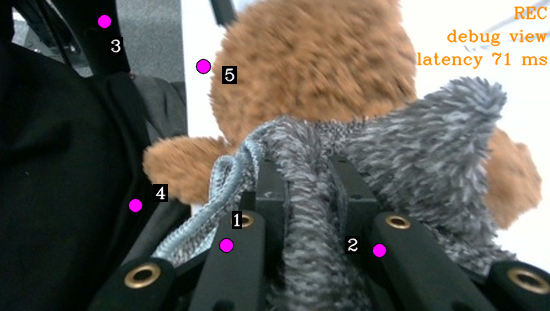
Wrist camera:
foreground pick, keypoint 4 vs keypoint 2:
keypoint 2
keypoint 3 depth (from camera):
42.1 cm
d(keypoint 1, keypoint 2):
3.6 cm
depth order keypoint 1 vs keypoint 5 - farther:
keypoint 5
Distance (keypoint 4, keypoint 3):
30.2 cm
